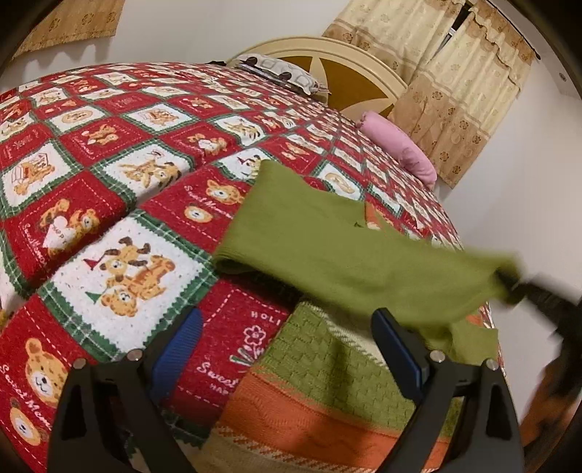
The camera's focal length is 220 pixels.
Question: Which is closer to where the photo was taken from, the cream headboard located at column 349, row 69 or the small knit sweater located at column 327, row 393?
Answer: The small knit sweater.

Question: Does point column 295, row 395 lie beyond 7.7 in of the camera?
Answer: No.

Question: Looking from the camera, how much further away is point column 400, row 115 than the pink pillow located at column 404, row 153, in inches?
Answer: 8.9 in.

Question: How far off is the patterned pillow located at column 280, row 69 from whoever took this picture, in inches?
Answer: 39.2 in.

